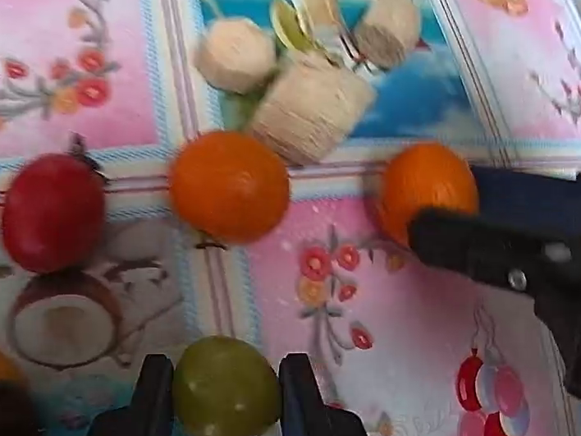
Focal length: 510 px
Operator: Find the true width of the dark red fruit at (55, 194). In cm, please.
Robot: 3.0 centimetres
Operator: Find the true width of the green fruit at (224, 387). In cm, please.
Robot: 2.5 centimetres
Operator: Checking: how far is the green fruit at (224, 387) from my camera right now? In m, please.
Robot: 0.113 metres
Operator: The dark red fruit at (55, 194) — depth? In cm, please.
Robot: 12.7 centimetres
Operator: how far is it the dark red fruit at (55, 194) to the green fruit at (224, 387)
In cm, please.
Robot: 6.5 centimetres
